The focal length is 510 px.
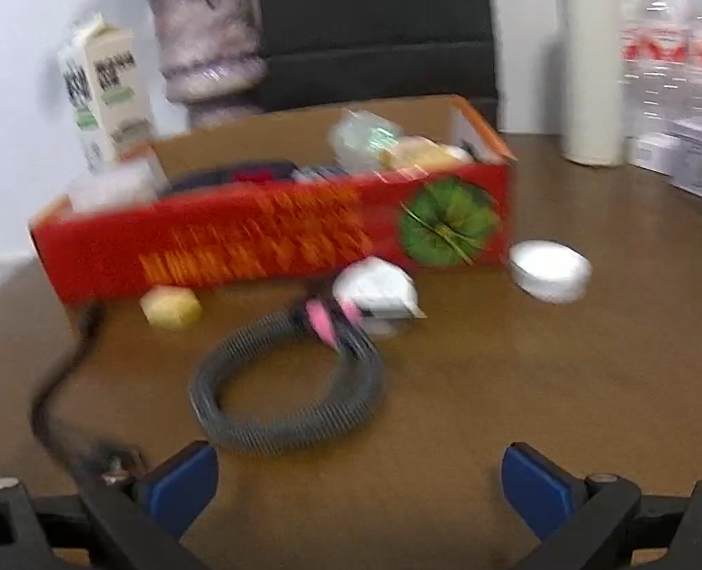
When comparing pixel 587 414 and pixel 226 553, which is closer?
pixel 226 553

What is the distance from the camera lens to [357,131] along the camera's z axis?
17.53 inches

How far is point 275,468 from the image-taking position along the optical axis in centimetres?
19.7

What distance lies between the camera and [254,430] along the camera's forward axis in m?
0.204

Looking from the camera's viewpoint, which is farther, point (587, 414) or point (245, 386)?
point (245, 386)

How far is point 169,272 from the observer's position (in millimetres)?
323

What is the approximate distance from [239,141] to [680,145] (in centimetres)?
42.5

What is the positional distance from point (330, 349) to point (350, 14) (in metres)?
0.386

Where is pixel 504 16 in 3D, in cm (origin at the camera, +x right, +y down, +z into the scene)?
(18.0, -32.6, 53.7)

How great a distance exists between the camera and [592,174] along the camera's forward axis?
44.4 centimetres

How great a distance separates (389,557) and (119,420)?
0.502 ft

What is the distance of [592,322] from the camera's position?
0.250 metres

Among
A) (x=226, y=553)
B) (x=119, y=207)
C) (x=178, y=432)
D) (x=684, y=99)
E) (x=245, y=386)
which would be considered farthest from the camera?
(x=684, y=99)

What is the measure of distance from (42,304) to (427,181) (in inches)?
12.25

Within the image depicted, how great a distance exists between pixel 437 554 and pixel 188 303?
0.215 metres

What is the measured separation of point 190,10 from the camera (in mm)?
495

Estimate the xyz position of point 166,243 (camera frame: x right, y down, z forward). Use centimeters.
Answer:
(-11.7, -2.8, 31.1)

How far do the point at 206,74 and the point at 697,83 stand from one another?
56.2cm

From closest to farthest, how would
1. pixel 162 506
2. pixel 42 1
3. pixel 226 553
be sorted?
1. pixel 162 506
2. pixel 226 553
3. pixel 42 1

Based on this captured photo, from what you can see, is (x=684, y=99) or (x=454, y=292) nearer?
(x=454, y=292)

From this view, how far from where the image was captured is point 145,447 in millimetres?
215

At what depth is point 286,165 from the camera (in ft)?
1.519

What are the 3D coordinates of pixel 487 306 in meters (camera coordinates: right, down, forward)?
(0.075, 0.011, 0.275)
